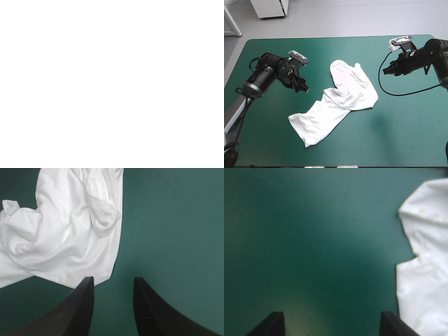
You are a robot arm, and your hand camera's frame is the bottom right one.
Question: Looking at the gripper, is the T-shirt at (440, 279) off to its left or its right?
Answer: right

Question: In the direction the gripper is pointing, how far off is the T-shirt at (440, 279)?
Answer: 13.2 centimeters

